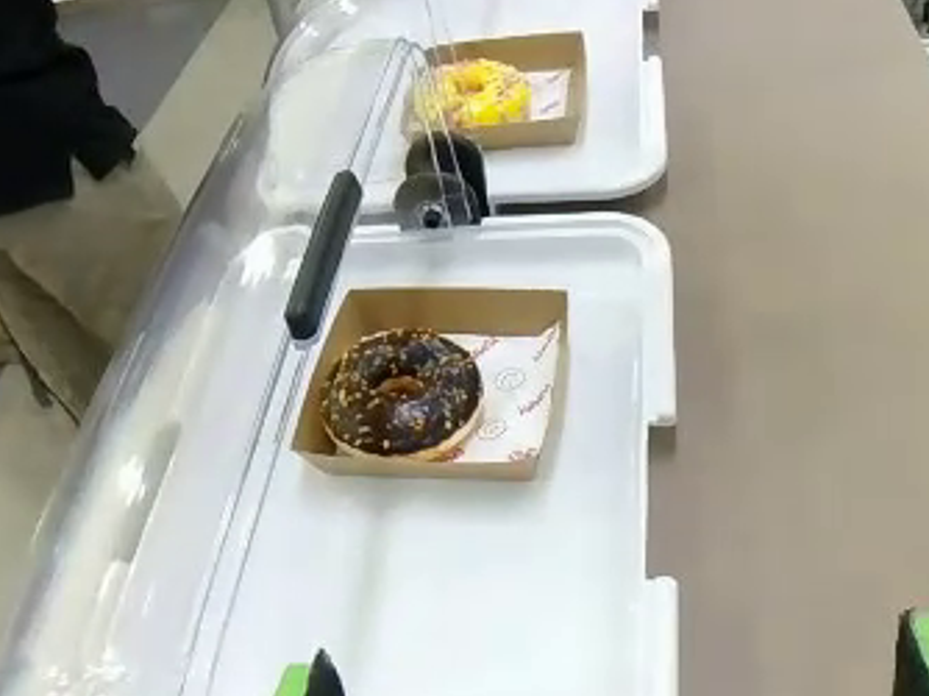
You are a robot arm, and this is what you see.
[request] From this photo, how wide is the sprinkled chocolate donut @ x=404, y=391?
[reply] 9.0 cm
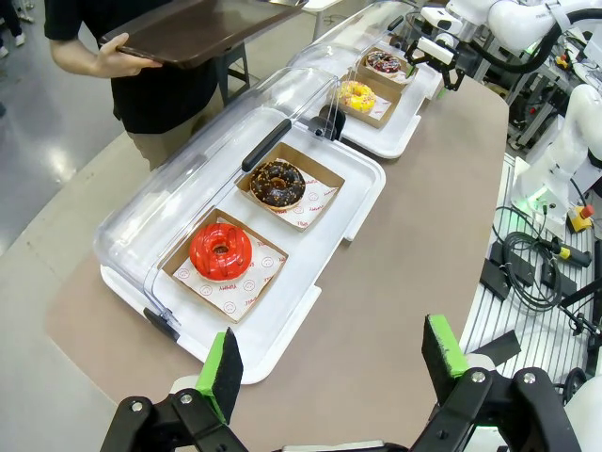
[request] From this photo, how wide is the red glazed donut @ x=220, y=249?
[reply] 9.1 cm
